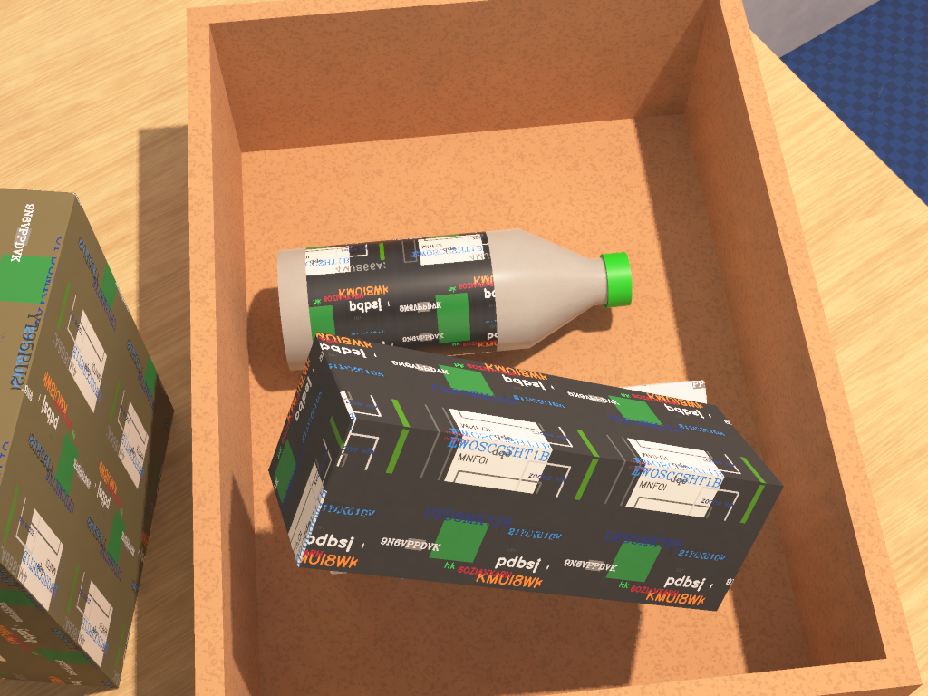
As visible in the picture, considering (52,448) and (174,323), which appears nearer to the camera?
(52,448)

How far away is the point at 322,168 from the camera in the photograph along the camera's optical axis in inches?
32.44

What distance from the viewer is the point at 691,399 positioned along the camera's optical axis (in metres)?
0.650

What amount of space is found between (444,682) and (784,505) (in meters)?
0.197

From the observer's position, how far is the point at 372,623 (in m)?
0.691

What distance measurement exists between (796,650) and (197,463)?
315mm

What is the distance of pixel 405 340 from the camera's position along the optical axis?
718mm

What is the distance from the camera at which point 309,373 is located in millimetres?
537

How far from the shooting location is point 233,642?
0.597m

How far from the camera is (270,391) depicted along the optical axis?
2.471ft

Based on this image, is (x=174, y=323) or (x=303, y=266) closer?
(x=303, y=266)

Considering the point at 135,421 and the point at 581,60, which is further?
the point at 581,60

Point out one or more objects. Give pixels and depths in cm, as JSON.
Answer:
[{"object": "box", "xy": [513, 479], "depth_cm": 52.3}]

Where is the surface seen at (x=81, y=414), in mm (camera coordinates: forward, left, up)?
(589, 167, -29)

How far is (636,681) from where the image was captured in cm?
67.7

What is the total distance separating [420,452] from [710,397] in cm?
29.2

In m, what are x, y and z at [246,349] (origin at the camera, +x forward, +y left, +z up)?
(0.759, 0.122, -0.001)

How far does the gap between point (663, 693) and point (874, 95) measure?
1.609 meters
